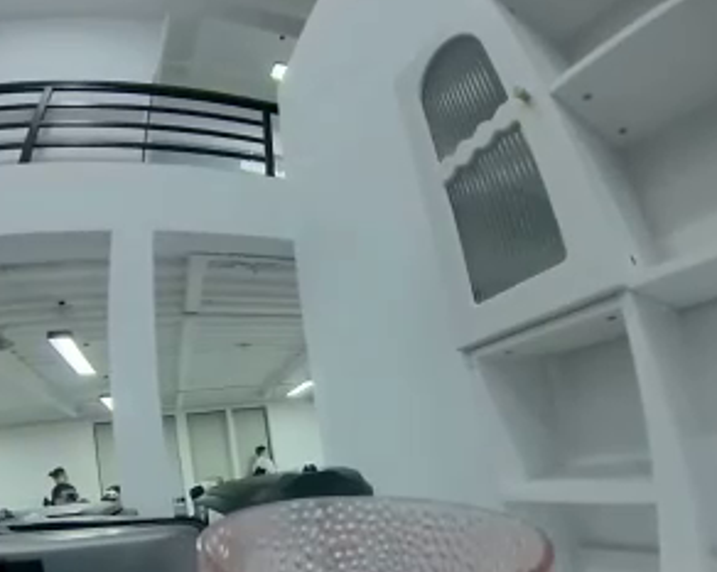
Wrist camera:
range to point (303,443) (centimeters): 450.6
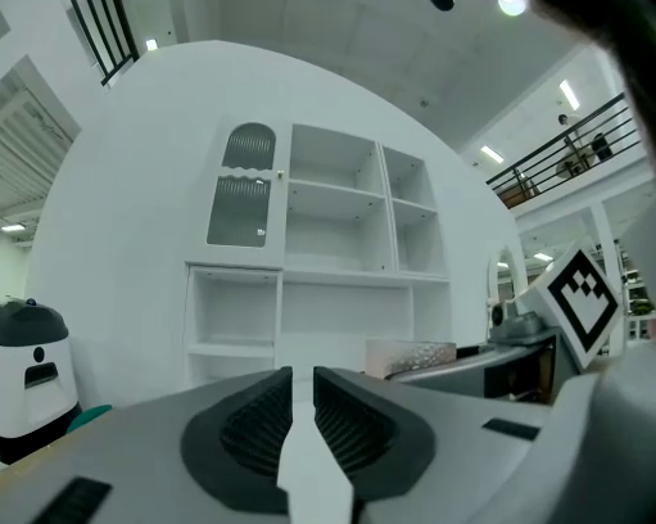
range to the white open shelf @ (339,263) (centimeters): 87.4
